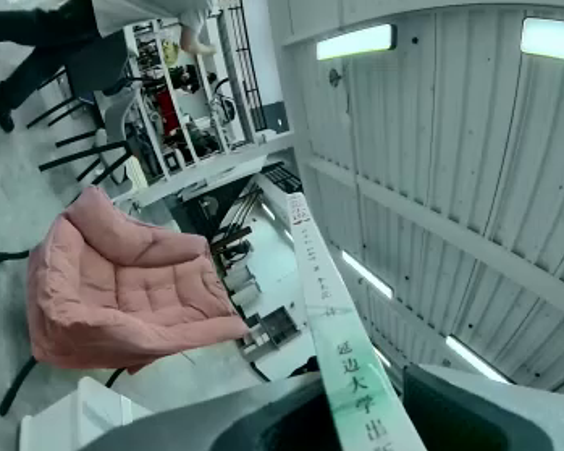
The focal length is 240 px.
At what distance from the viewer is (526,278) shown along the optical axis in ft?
4.28

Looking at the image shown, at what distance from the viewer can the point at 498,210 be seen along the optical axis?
149.1 cm

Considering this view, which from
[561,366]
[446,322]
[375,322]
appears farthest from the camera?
[375,322]

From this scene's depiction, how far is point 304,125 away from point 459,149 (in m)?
2.86

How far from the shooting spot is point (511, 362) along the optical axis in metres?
1.72

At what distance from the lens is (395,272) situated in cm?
342.3

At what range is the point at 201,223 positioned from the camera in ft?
19.67

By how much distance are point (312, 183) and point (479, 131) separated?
11.221 feet

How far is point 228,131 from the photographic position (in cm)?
372.5

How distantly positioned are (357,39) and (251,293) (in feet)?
17.42

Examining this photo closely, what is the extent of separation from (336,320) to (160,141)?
396.1 centimetres

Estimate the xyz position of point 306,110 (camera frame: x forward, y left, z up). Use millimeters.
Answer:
(3984, -315, 1910)

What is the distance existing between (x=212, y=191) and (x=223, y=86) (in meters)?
2.62

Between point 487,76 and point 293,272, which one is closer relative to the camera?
point 487,76

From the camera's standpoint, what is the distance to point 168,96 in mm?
3229

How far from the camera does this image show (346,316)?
92mm

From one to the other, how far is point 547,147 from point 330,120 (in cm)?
283.3

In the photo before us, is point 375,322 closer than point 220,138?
No

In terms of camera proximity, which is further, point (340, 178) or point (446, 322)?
point (340, 178)

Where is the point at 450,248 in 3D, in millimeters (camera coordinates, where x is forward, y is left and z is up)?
(2184, -1774, -222)

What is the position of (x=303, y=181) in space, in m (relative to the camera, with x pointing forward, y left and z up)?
(4.719, -0.375, 0.833)

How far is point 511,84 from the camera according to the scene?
1059 millimetres

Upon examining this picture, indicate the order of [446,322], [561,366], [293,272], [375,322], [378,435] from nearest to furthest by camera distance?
[378,435]
[561,366]
[446,322]
[375,322]
[293,272]
